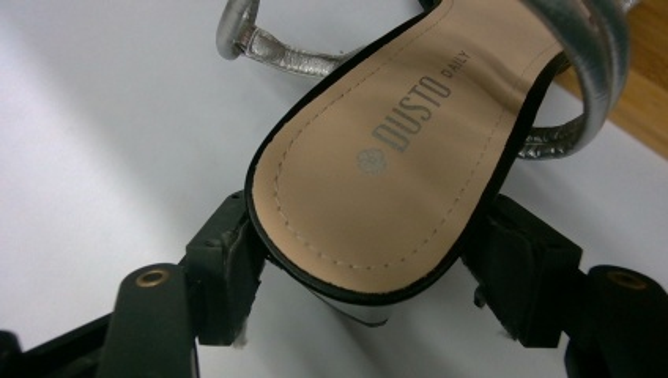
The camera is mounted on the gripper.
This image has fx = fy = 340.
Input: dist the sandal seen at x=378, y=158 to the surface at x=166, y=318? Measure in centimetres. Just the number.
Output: 5.4
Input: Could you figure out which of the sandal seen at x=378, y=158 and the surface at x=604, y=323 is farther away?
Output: sandal seen at x=378, y=158
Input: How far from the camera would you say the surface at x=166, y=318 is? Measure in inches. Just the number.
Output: 2.2
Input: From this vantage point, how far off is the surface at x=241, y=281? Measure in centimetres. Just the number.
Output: 7.6
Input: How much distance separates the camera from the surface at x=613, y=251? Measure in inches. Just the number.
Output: 5.3
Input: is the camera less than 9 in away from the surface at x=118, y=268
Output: yes
